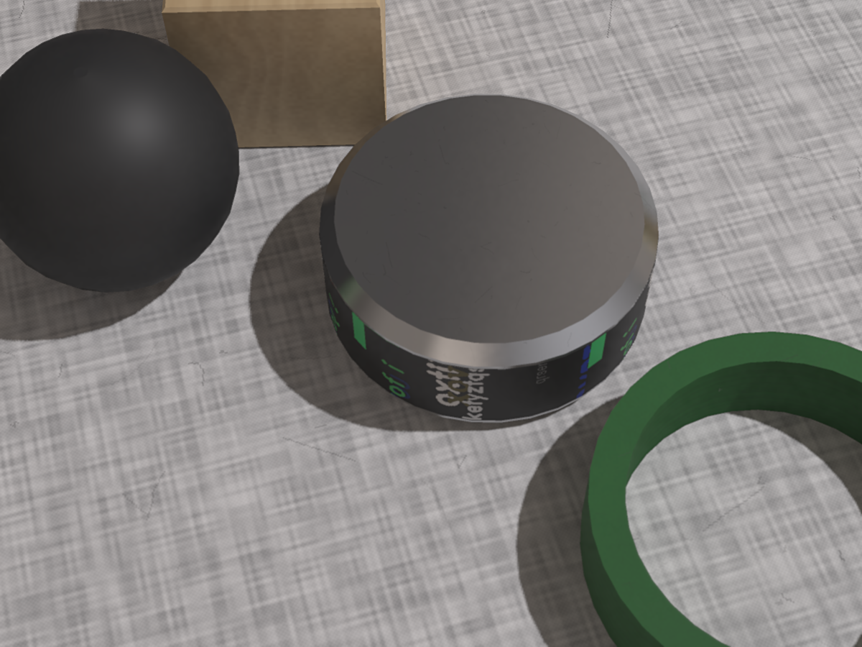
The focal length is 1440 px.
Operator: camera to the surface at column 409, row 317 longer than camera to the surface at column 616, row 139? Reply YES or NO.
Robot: NO
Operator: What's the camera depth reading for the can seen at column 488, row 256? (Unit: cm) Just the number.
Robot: 35
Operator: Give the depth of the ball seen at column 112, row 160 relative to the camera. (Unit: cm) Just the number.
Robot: 34
